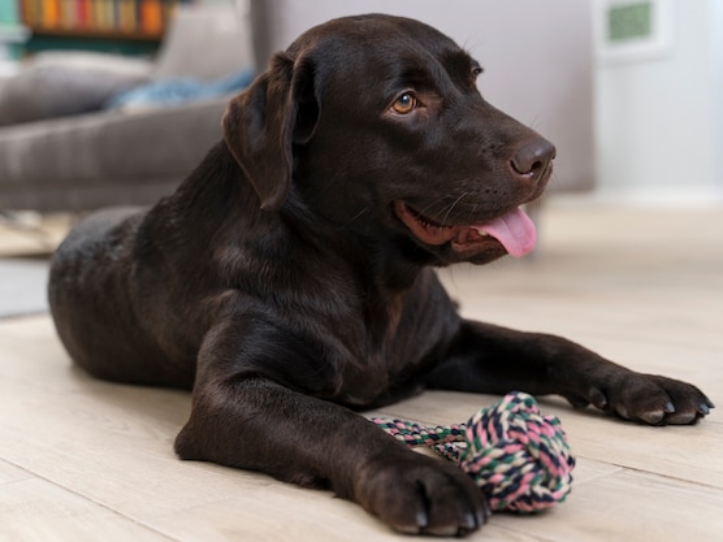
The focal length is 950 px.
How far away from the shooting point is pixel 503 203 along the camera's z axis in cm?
133

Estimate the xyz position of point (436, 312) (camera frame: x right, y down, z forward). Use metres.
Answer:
(0.13, 0.07, 1.70)

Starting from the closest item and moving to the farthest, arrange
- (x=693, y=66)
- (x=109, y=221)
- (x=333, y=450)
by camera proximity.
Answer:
(x=333, y=450)
(x=109, y=221)
(x=693, y=66)

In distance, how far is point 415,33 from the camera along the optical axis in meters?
1.47

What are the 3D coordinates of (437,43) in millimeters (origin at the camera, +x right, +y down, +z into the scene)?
(119, -355, 1482)

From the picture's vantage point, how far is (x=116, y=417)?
5.47ft

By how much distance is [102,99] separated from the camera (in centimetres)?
489

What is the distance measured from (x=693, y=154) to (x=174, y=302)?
610 cm

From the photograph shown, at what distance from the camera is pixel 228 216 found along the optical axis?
1.57 meters

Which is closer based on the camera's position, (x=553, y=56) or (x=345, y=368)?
(x=345, y=368)

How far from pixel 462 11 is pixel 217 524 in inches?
100

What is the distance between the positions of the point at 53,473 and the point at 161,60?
5.00 m

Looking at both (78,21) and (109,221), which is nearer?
(109,221)

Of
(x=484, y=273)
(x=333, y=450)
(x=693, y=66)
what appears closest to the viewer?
(x=333, y=450)

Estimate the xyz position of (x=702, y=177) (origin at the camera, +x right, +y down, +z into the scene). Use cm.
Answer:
(252, -69, 701)

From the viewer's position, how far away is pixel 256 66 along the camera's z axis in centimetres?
295

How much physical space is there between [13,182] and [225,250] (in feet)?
11.1

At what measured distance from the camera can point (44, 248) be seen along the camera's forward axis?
18.5ft

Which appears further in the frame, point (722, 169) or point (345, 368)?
point (722, 169)

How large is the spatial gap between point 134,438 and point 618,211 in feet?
19.9

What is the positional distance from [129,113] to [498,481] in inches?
124

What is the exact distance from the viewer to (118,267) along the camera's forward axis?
5.91 feet

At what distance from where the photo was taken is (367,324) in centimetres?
154
